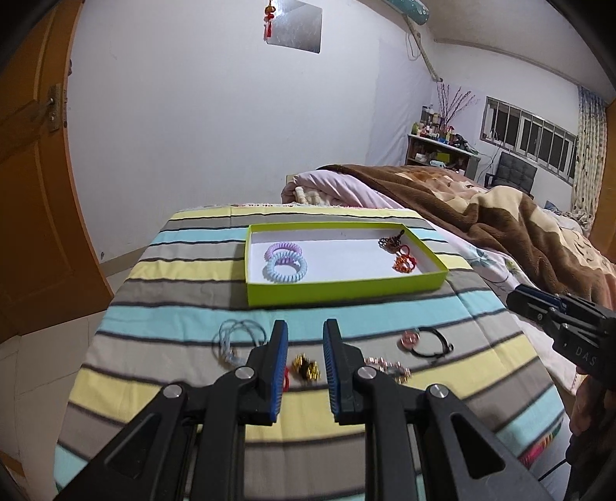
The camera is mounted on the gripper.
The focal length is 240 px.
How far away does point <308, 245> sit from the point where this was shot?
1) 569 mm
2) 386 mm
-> 2
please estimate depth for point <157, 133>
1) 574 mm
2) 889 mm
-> 2
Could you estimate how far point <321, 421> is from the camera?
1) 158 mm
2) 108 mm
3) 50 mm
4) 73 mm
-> 1
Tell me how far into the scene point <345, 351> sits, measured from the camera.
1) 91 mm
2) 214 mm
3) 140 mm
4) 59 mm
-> 1
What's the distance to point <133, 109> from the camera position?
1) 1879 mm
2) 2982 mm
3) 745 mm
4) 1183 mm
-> 3
